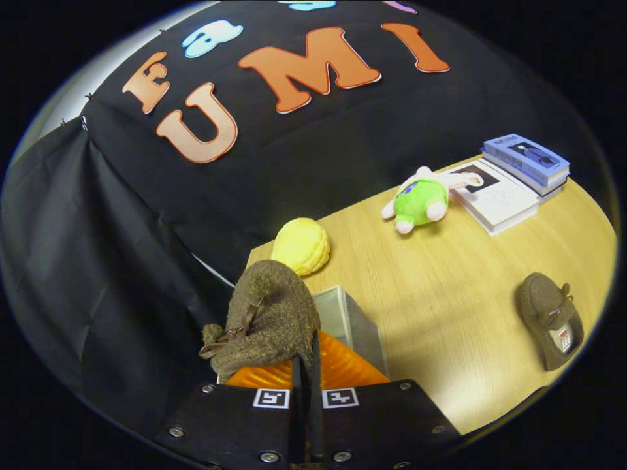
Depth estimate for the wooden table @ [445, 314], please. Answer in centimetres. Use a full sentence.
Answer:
Seen from the camera, the wooden table @ [445, 314] lies at a depth of 28.4cm.
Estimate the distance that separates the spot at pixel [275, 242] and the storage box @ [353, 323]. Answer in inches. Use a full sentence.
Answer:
Between the spot at pixel [275, 242] and the storage box @ [353, 323], the distance is 14.0in.
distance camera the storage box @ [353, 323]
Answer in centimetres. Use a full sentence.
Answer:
From where the picture was taken, the storage box @ [353, 323] is about 20.5cm away.
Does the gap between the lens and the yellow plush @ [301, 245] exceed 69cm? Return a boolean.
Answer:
False
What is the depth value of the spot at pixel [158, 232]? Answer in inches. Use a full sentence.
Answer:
The distance between the lens and the spot at pixel [158, 232] is 28.5in.
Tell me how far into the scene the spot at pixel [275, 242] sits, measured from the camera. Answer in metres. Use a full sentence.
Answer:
Relative to the camera, the spot at pixel [275, 242] sits at a depth of 0.524m.
